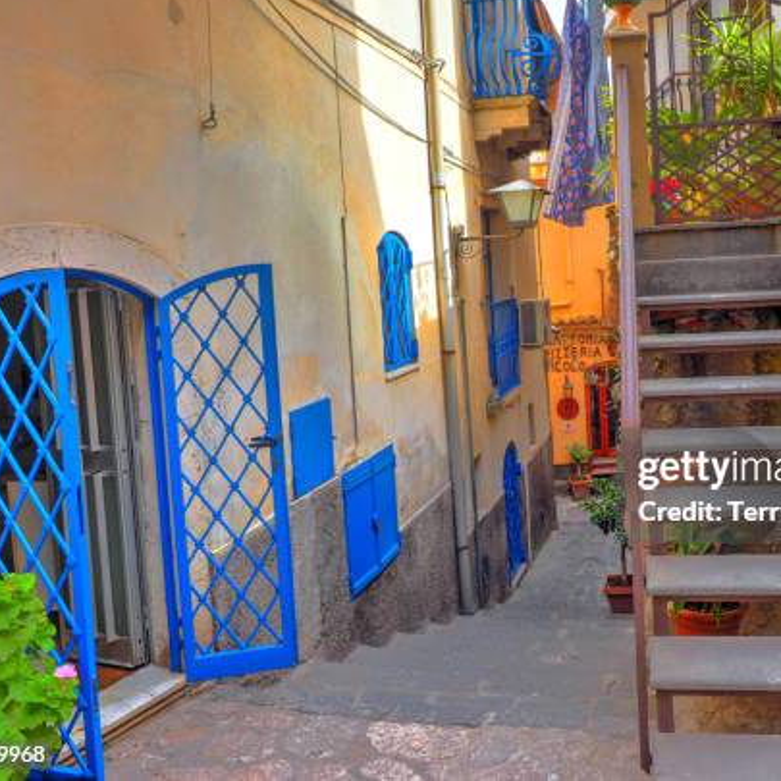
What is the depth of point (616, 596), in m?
9.805
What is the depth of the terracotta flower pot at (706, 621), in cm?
506.6
